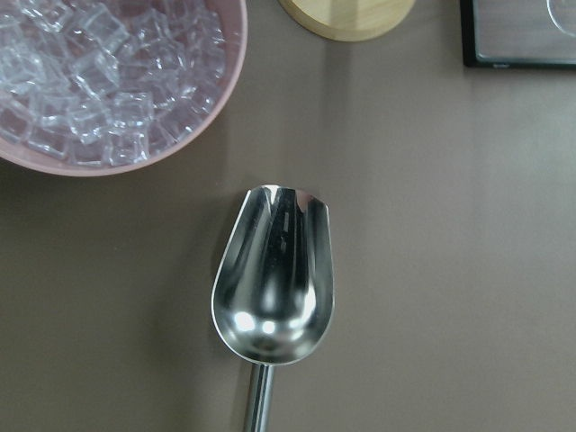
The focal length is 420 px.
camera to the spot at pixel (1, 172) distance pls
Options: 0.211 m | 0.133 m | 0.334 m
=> 0.334 m
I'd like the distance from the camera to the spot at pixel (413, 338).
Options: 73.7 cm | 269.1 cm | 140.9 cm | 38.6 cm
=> 38.6 cm
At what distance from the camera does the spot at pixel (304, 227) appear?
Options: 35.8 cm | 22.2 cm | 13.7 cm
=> 35.8 cm
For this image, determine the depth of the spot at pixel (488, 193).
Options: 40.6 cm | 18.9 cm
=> 40.6 cm
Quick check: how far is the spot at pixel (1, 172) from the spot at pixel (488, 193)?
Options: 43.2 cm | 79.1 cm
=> 43.2 cm
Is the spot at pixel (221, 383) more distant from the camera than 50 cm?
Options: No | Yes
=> No
